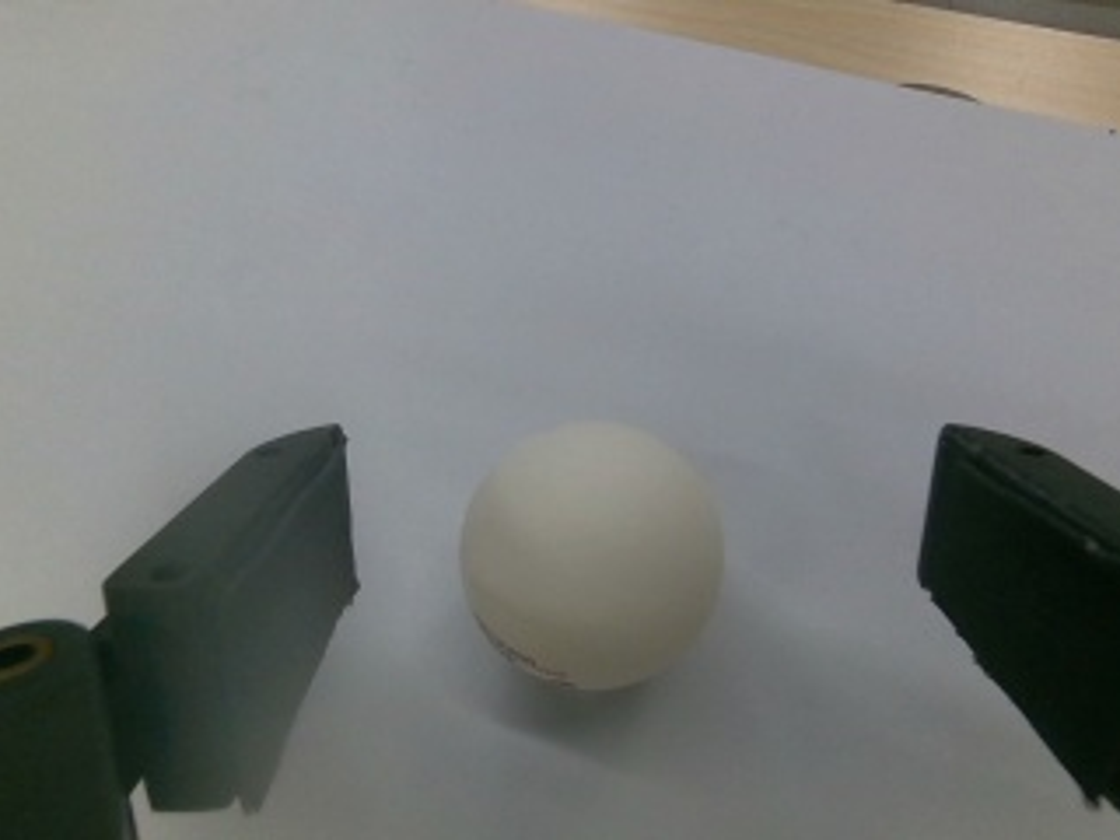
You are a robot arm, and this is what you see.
<question>narrower than 9.3 cm, the white ball? Return a boolean.</question>
<answer>True</answer>
<question>Find the depth of the white ball. Measure in cm.</question>
<answer>10.4 cm.</answer>
